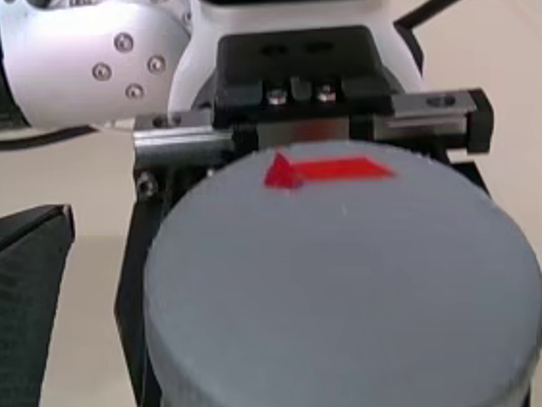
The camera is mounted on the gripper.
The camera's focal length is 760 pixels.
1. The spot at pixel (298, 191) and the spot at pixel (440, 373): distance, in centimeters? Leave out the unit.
3.2
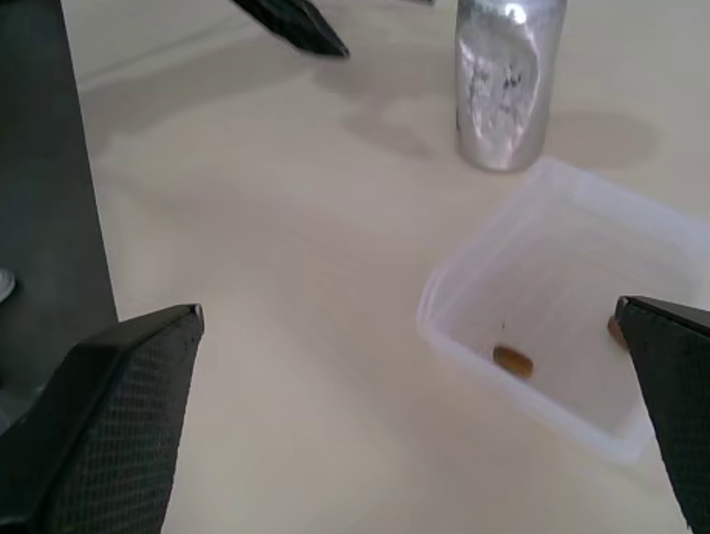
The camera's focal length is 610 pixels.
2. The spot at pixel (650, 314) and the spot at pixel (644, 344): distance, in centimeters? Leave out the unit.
0.5
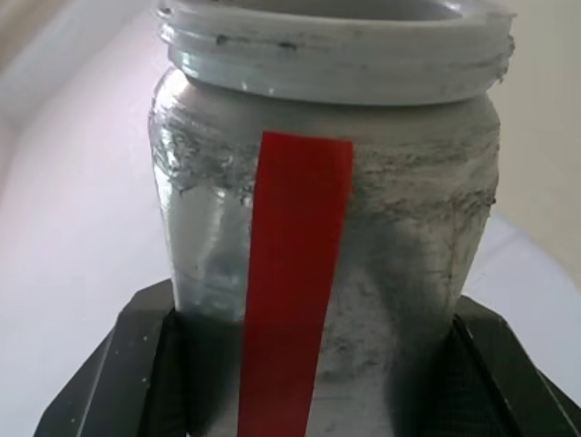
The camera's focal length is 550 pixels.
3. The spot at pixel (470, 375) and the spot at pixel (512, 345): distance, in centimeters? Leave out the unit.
0.7
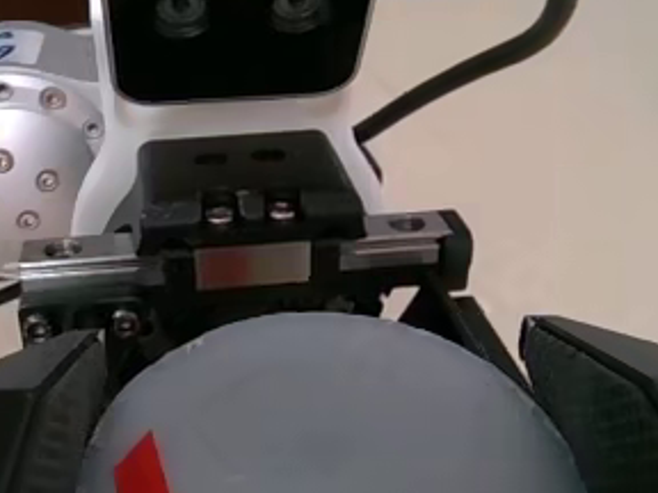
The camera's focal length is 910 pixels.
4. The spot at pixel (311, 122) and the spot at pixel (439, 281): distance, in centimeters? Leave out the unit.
3.9
